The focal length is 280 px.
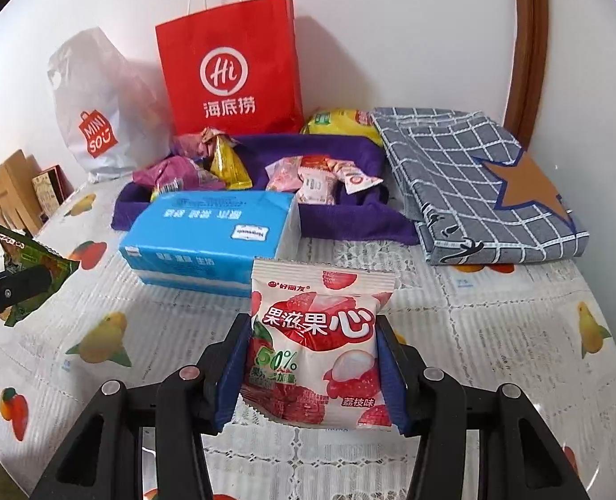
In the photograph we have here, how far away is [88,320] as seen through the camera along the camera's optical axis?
8.23 inches

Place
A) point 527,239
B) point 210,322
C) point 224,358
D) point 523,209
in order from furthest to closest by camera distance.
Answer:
point 523,209
point 527,239
point 210,322
point 224,358

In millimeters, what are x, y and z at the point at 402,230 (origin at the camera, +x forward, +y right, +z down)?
(269, 96, -20)

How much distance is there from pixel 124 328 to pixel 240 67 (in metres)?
0.387

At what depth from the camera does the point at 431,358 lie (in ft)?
0.586

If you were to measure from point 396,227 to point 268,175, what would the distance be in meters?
0.188

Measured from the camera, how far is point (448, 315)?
203 millimetres

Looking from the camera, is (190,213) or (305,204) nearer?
(190,213)

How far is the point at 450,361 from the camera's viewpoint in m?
0.174

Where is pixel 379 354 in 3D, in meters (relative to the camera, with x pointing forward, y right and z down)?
(0.096, 0.027, 0.040)

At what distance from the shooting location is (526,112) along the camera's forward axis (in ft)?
1.270

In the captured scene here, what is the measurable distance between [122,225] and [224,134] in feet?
0.644

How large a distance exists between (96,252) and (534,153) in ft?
2.628

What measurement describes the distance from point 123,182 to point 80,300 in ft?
0.944

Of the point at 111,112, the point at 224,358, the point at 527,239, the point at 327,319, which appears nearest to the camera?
the point at 224,358

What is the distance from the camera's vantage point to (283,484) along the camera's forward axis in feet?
0.392

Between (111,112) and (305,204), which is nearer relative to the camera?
(305,204)

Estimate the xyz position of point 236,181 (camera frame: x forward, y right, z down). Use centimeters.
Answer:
(35.3, -9.6, -9.2)

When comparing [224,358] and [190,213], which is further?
[190,213]

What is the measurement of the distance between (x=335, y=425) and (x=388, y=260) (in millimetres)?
185

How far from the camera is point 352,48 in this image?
404mm

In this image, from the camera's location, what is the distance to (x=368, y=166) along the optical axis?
1.057 ft

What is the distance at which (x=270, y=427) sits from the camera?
147mm
